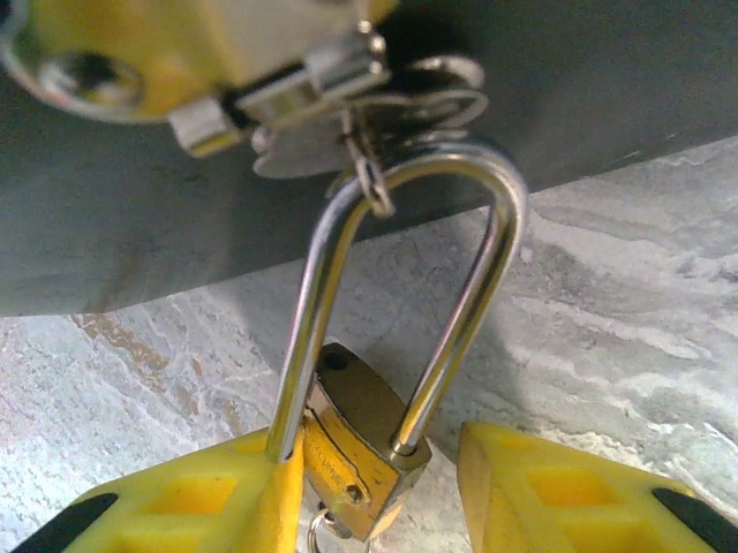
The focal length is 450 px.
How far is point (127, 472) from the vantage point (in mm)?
129

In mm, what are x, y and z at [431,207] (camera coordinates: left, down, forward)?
(-11, -13, 86)

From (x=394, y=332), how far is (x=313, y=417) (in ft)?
0.087

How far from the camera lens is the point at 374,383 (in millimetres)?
86

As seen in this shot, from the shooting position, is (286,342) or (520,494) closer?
(520,494)

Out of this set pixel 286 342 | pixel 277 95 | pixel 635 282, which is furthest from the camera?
pixel 286 342

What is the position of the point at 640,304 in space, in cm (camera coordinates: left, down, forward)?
(-4.9, 0.5, 8.3)

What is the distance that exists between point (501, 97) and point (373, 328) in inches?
2.61

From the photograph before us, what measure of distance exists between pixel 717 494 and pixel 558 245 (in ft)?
0.167

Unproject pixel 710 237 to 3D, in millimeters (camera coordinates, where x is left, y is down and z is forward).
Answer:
(-60, -7, 79)

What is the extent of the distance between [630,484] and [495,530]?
0.85 inches

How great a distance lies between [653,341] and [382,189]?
6.9 centimetres

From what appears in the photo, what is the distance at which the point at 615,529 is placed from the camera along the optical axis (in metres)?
0.057

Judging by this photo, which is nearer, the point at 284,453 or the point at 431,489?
the point at 284,453

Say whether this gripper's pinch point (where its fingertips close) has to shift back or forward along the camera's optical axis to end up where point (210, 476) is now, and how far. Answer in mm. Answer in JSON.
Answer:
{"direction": "back", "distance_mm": 23}

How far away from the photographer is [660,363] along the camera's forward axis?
8.1 cm

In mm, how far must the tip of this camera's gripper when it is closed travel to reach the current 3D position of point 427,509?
18

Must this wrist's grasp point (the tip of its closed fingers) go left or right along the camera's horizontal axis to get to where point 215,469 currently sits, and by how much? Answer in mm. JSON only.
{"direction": "left", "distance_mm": 26}

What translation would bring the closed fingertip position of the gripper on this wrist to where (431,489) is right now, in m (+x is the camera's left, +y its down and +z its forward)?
(-0.011, 0.010, 0.003)

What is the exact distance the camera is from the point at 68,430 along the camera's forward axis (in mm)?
139

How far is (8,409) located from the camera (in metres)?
0.151

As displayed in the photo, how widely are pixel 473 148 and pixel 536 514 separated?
0.047 meters

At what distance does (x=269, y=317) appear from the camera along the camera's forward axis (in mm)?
113

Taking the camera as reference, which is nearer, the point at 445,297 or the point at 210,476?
the point at 210,476

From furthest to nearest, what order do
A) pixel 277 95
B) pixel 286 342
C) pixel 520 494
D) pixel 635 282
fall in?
pixel 286 342, pixel 635 282, pixel 520 494, pixel 277 95

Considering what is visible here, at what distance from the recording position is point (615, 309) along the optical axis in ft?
0.277

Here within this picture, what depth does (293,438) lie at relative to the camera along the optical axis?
7.2cm
